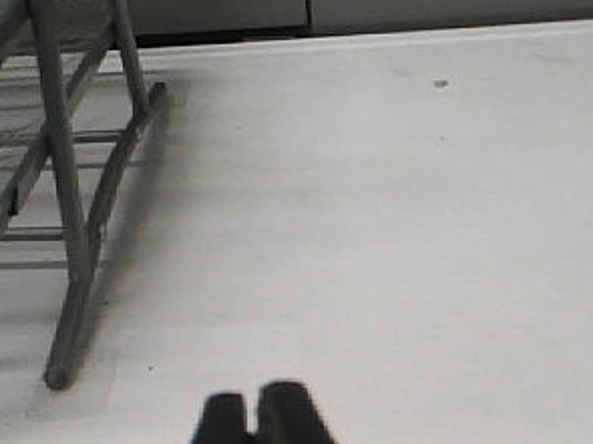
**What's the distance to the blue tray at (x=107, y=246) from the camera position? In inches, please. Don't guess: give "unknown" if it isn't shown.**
unknown

**is there a white tabletop here
Return a boolean.**
True

**Please tell me the depth of pixel (x=185, y=320) as seen from the camera. In inches, please.**
16.7

